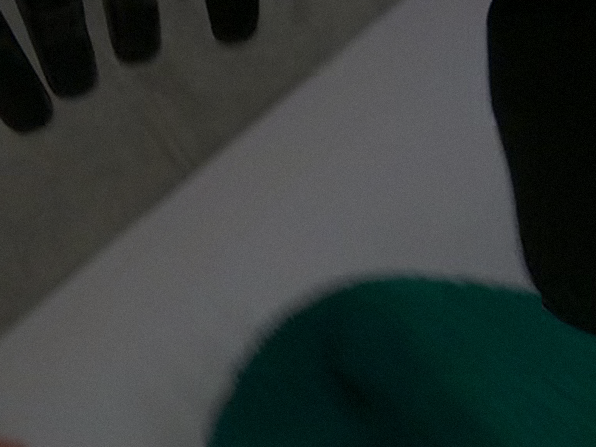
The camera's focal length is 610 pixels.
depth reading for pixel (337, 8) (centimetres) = 72.1
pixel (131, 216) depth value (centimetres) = 63.5
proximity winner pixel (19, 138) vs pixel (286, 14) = pixel (19, 138)
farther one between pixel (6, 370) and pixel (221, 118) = pixel (221, 118)
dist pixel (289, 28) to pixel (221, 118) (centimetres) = 12.9
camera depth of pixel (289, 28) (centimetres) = 69.2
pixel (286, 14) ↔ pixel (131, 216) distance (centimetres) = 28.1
